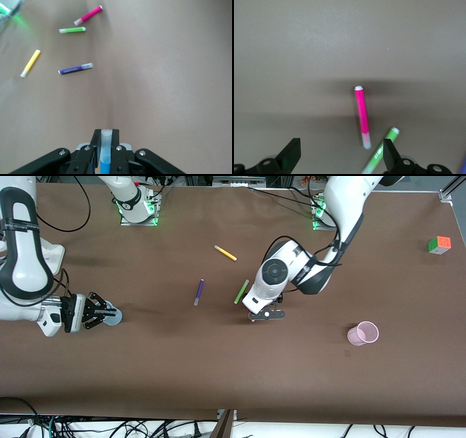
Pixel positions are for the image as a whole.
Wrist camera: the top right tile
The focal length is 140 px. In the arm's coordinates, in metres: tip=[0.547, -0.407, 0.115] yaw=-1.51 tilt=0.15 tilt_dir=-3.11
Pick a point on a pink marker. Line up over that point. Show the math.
Pink marker: pixel (362, 117)
Going straight down, the gripper lands at: (346, 105)
Error right in the picture ≈ 0.032 m
Error up in the picture ≈ -0.022 m
Picture right, in the arm's axes = (cos(yaw), sin(yaw)) = (cos(-1.51), sin(-1.51)) = (0.061, -0.998)
Picture up, in the arm's axes = (-sin(yaw), cos(yaw)) = (0.998, 0.061)
Move = error right × picture right + error up × picture up = 0.032 × (0.061, -0.998) + (-0.022) × (0.998, 0.061) = (-0.020, -0.033) m
Goal = tip + move = (0.547, -0.407) + (-0.020, -0.033) = (0.527, -0.440) m
Distance to move = √((-0.020)² + (-0.033)²) = 0.039 m
Lined up before moving (within 0.02 m)? 0.039 ≥ 0.02, so no
